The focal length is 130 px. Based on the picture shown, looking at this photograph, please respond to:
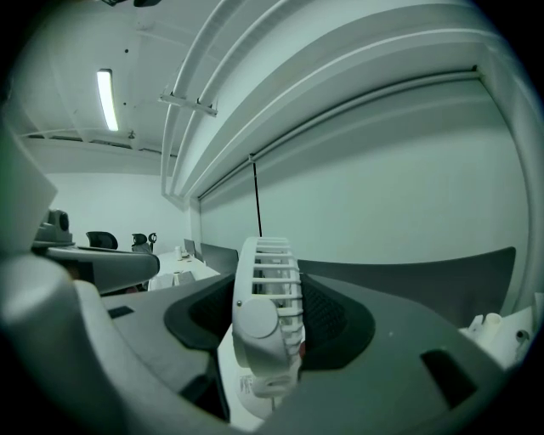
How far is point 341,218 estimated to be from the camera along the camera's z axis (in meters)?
0.612

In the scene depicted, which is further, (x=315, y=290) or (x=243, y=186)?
(x=243, y=186)

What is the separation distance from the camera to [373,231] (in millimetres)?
498

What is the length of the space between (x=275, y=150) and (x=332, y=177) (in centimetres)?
50.8

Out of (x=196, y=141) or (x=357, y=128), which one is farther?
(x=196, y=141)

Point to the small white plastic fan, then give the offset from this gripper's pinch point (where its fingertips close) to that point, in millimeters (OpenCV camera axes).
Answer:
[264, 298], offset (4, 0, -35)

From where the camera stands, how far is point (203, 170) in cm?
166.3

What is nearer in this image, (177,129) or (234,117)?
(234,117)

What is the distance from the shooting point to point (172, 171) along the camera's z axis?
277.8cm

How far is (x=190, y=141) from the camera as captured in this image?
3.426 feet

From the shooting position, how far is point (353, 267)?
33.6 cm

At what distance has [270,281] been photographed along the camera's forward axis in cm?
7.8

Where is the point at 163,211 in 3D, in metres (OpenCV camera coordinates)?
(-2.461, -0.052, 2.463)

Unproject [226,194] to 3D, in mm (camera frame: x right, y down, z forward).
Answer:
(-536, -226, 1518)

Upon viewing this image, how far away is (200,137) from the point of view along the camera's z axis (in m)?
1.373

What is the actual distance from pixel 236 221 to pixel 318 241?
0.904 metres

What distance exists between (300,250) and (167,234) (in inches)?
118.53

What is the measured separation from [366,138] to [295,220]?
616mm
